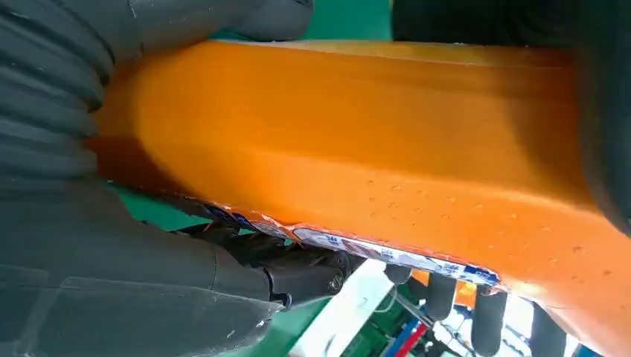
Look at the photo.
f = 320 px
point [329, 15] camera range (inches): 12
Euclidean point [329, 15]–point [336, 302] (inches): 27
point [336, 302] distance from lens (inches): 32
